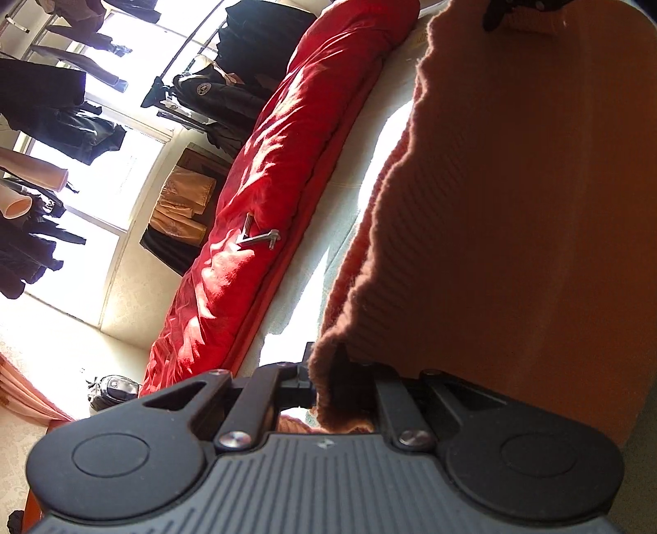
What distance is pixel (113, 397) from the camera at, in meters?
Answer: 1.27
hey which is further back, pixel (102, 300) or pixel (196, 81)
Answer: pixel (102, 300)
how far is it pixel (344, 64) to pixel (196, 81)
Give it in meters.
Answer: 0.96
